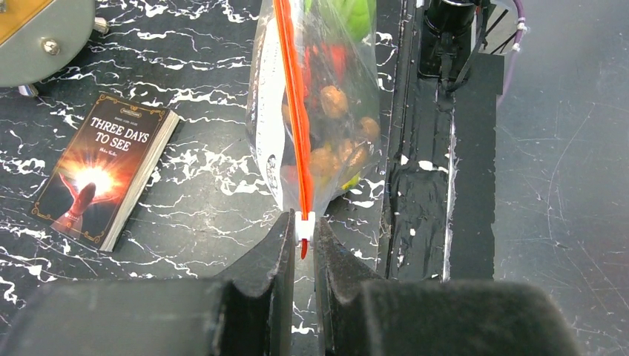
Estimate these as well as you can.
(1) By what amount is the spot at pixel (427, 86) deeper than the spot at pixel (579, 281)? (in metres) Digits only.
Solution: 0.091
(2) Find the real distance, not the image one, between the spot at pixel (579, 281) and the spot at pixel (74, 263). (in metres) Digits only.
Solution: 0.620
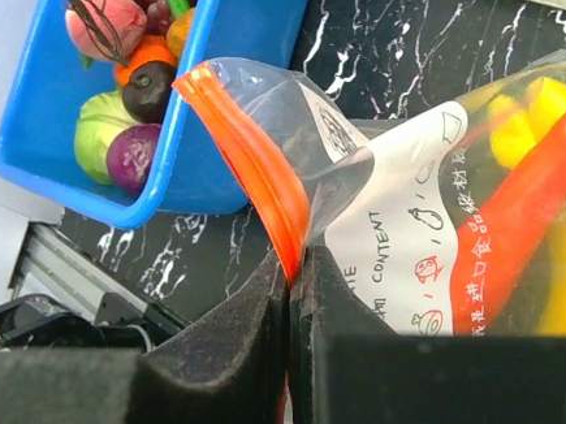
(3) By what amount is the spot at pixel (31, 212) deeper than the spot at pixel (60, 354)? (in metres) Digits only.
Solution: 0.752
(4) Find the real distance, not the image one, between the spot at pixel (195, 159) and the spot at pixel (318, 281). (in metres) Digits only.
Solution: 0.341
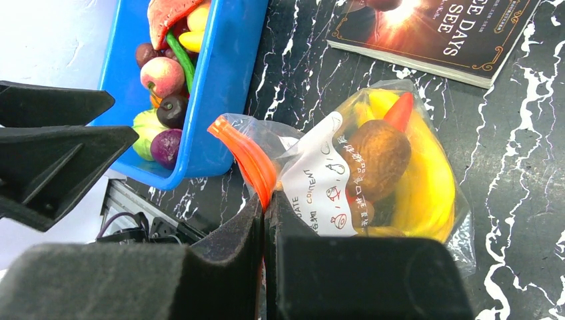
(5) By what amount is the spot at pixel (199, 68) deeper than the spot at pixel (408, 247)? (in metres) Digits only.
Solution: 0.347
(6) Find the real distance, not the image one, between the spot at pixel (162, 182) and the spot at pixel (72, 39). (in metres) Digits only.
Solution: 0.424
